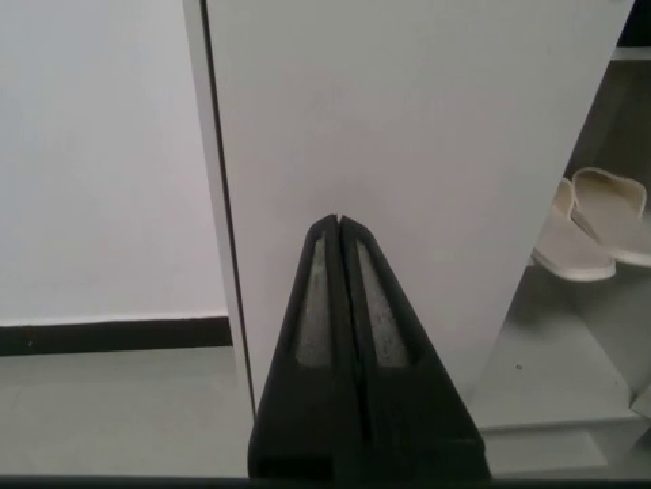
**Question:** What's the camera's distance to the spot at pixel [267, 193]? Answer in metres.
**Answer:** It's roughly 0.318m from the lens.

**Question:** If I drew a straight line from the spot at pixel [613, 208] to the spot at pixel [38, 235], how long would it be? Answer in metres.
**Answer:** Best guess: 0.792m.

**Question:** In this picture, how far from the camera is the spot at pixel [38, 235]? Answer in metres.
**Answer:** Around 0.654m.

**Question:** How far is the spot at pixel [613, 208] from where the picture was taken? Answer in metres.
**Answer:** Looks like 0.554m.

**Question:** camera to the spot at pixel [543, 90] distance pls
Answer in metres.
**Answer:** 0.302m from the camera.

